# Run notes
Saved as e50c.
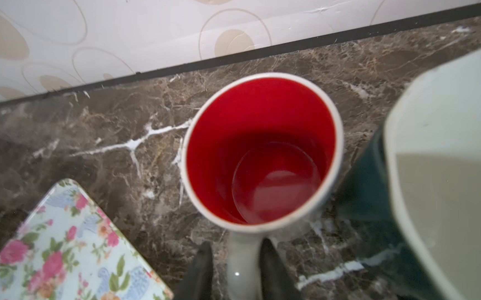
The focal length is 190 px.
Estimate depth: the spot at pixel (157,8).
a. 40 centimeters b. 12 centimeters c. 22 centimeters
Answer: c
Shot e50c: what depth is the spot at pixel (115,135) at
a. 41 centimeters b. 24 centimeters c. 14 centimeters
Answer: b
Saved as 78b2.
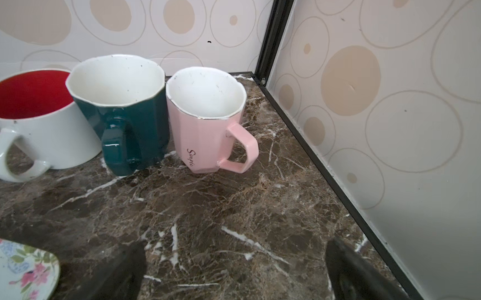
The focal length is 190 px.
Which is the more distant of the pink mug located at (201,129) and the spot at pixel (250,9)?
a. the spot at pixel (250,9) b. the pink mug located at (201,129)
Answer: a
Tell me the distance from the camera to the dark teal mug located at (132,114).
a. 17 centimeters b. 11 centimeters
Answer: a
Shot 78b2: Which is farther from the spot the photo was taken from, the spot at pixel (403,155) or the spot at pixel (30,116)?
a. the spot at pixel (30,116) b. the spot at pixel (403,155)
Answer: b
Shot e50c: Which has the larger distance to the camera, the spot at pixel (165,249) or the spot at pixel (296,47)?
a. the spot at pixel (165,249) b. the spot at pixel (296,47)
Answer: b
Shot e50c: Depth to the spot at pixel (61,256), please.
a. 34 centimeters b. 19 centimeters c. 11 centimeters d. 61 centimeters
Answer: b
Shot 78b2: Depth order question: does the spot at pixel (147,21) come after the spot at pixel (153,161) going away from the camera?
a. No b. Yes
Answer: b
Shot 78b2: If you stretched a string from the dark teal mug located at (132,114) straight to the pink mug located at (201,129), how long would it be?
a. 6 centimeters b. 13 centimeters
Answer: a
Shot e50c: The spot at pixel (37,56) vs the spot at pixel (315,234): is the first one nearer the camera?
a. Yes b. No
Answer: b
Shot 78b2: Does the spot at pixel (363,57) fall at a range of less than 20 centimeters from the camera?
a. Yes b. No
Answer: b
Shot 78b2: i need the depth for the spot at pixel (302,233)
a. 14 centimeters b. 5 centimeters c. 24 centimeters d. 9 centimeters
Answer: c
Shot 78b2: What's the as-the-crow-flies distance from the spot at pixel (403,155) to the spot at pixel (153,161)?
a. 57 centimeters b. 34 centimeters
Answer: b
